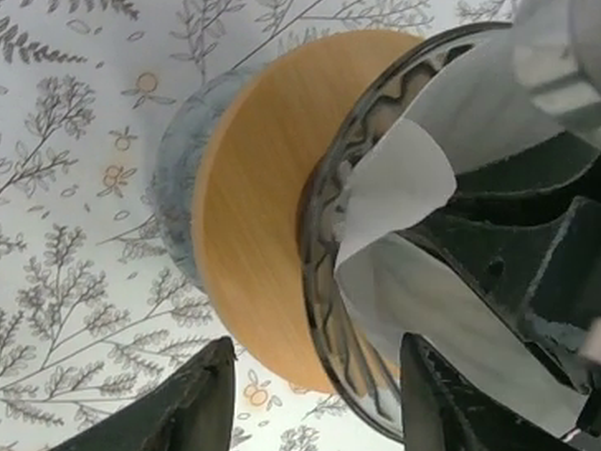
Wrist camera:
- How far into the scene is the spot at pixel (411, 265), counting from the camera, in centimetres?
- 15.4 cm.
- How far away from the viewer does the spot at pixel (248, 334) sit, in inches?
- 7.8 in.
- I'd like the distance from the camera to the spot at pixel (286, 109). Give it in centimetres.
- 19.3 cm.
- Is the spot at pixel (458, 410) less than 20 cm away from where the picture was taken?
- Yes.
